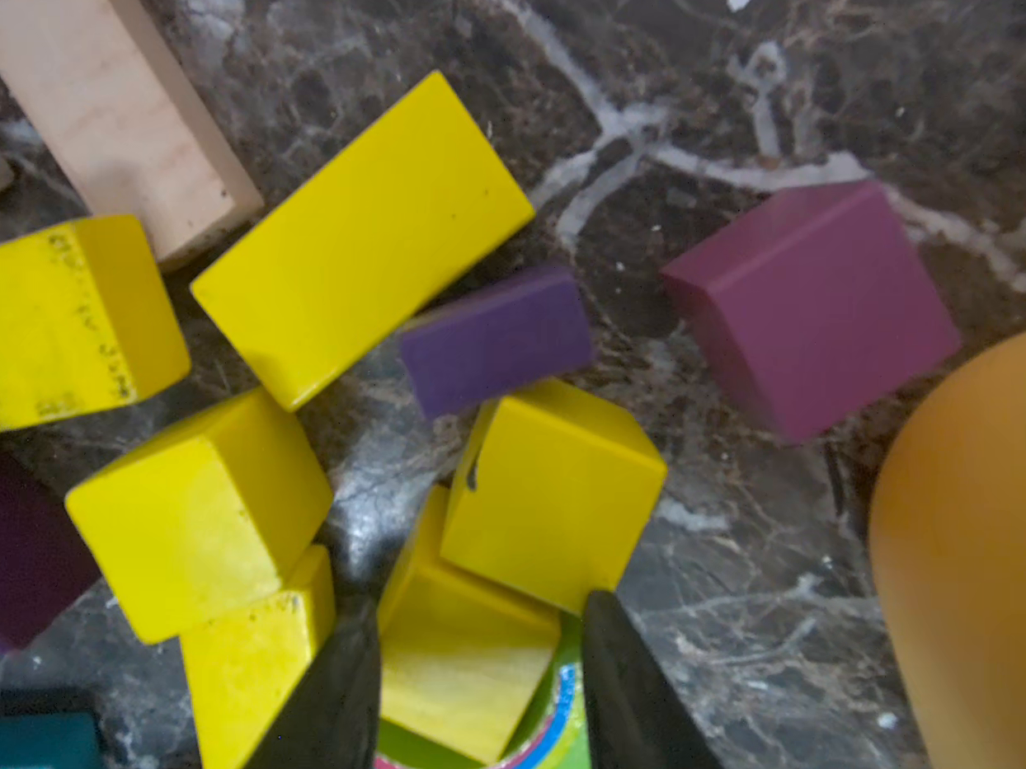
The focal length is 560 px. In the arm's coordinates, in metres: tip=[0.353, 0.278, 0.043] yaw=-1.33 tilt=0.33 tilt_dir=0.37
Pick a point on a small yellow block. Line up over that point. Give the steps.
Small yellow block: at (463, 682)
Going straight down, the gripper lands at: (482, 619)
Offset right in the image ≈ -0.004 m
Offset up in the image ≈ -0.011 m
Image right, in the arm's axes = (cos(yaw), sin(yaw)) = (cos(-1.33), sin(-1.33)) = (0.238, -0.971)
Image up, in the arm's axes = (-sin(yaw), cos(yaw)) = (0.971, 0.238)
Move = offset right * image right + offset up * image up = -0.004 * (0.238, -0.971) + (-0.011) * (0.971, 0.238) = (-0.012, 0.001) m
Target = tip + move = (0.353, 0.278) + (-0.012, 0.001) = (0.341, 0.279) m
Distance to move = sqrt((-0.012)^2 + 0.001^2) = 0.012 m
Lined up to begin with (within 0.02 m)? 0.012 < 0.02, so yes
